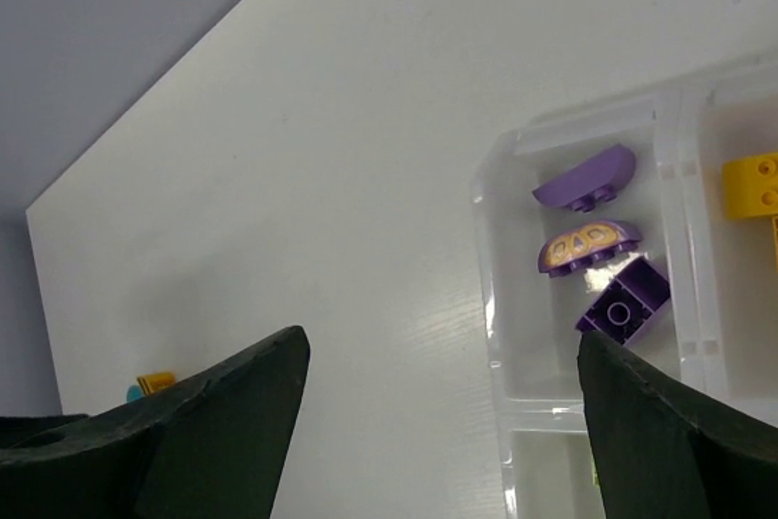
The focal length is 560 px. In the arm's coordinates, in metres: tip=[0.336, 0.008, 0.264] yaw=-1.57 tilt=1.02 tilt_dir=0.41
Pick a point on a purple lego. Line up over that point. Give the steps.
Purple lego: at (596, 181)
Spot straight below the gripper: (648, 309)
Offset right in the picture ≈ -0.033 m
Offset up in the picture ≈ 0.077 m
Picture right, in the arm's axes = (cos(yaw), sin(yaw)) = (cos(-1.57), sin(-1.57)) = (0.001, -1.000)
Picture up, in the arm's axes = (-sin(yaw), cos(yaw)) = (1.000, 0.001)
Move = offset right · picture right + offset up · picture up = -0.033 · (0.001, -1.000) + 0.077 · (1.000, 0.001) = (0.077, 0.033) m
New position = tip + move = (0.336, 0.008) + (0.077, 0.033) = (0.413, 0.041) m
Length of the move = √(0.077² + 0.033²) = 0.084 m
Lined up before moving (within 0.02 m)? 0.084 ≥ 0.02, so no
